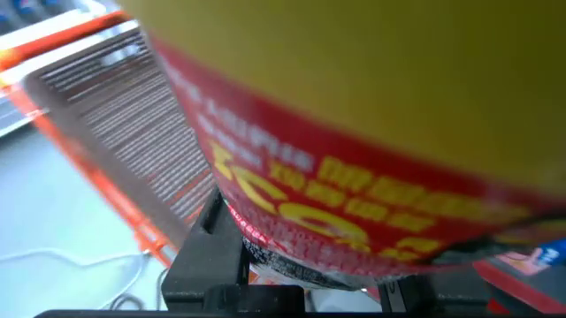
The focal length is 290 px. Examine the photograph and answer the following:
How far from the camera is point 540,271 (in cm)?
62.5

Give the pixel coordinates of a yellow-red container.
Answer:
(355, 105)
